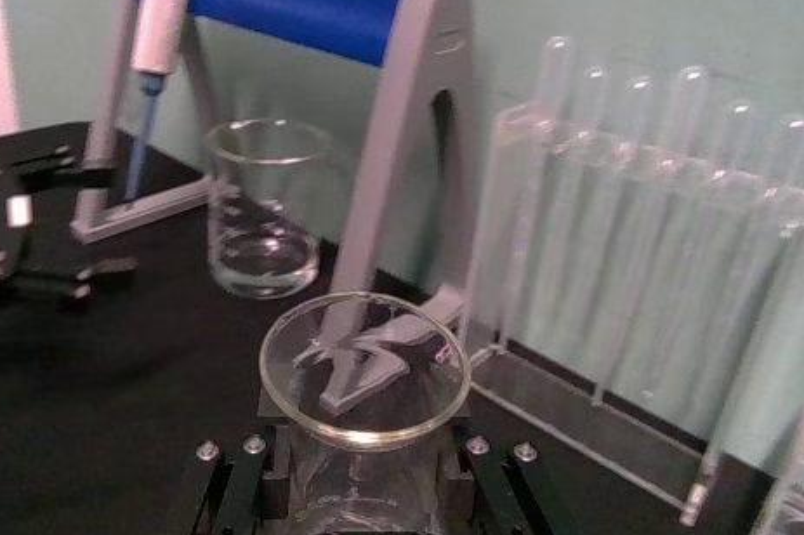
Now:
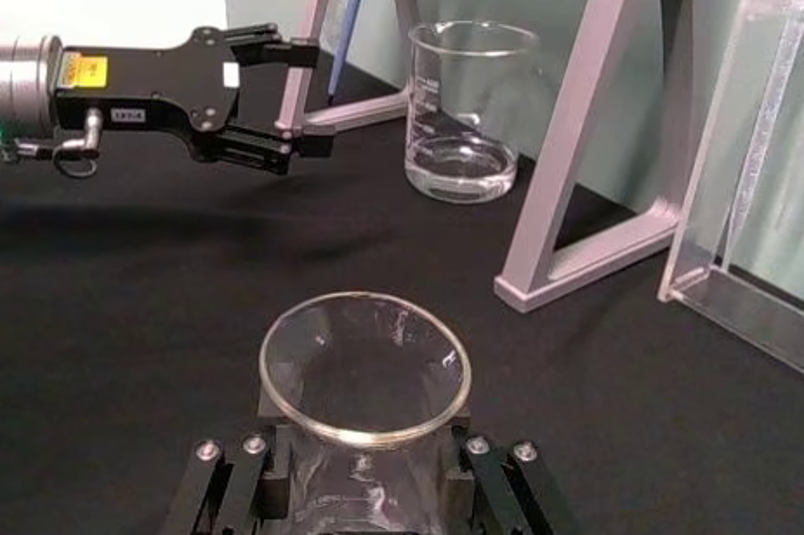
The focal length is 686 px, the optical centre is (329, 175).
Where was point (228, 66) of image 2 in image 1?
[14, 202]
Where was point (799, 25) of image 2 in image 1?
[541, 150]
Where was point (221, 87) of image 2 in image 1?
[8, 227]
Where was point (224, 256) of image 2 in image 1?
[22, 391]
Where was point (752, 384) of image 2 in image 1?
hidden
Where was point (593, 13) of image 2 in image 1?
[374, 138]
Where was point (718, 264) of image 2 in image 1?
[497, 342]
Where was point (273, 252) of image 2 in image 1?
[77, 380]
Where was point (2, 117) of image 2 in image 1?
out of view
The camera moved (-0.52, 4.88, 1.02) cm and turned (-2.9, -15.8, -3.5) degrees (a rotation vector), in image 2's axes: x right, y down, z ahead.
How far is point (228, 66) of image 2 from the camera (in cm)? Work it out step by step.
Same point in image 1: (14, 202)
Lens distortion: small
Corrected for the turn = (14, 202) rotated by (2.9, 15.8, 3.5) degrees = (222, 154)
Parallax in y = 154 - 66 = 88 px
Pixels from centre = 154 - 175 = -21 px
Depth = (focal length * move down - pixels from centre * move ahead) / parallax = (686 * 4.88 - (-21) * 1.02) / 88 = (3347.68 - (-21.42)) / 88 = 3369.1 / 88 = 38.3 cm
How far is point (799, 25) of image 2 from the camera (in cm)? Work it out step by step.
Same point in image 1: (541, 150)
Lens distortion: small
Corrected for the turn = (541, 150) rotated by (2.9, 15.8, 3.5) degrees = (778, 130)
Parallax in y = 130 - 25 = 105 px
Pixels from centre = 130 - 175 = -45 px
Depth = (focal length * move down - pixels from centre * move ahead) / parallax = (686 * 4.88 - (-45) * 1.02) / 105 = (3347.68 - (-45.9)) / 105 = 3393.58 / 105 = 32.3 cm
